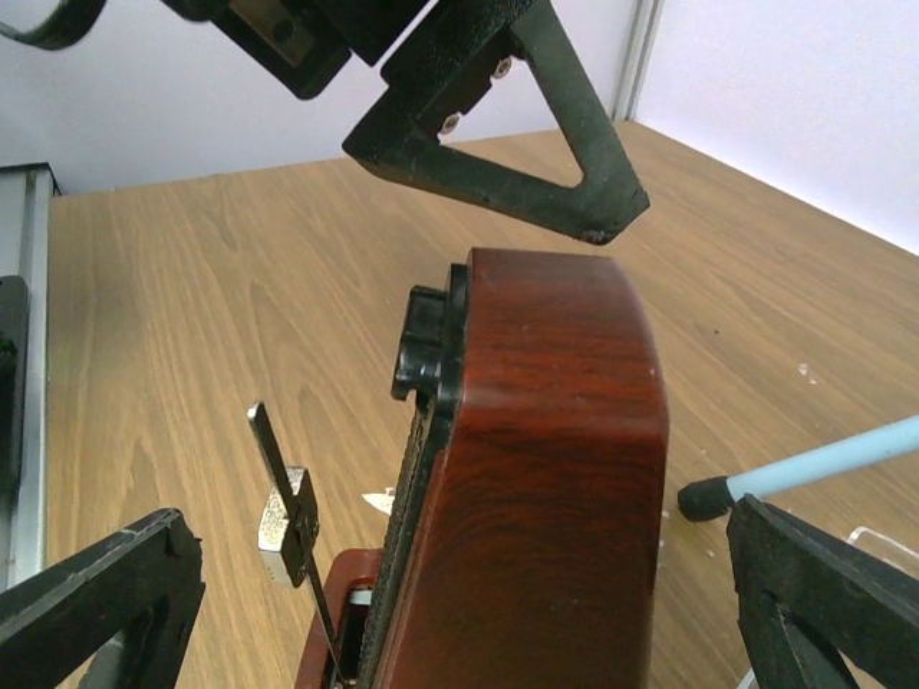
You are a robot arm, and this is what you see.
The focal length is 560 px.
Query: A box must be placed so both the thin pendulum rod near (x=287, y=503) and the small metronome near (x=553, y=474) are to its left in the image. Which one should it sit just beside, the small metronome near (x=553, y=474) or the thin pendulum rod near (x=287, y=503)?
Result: The small metronome
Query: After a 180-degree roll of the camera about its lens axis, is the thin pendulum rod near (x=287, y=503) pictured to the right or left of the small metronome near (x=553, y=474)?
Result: Right
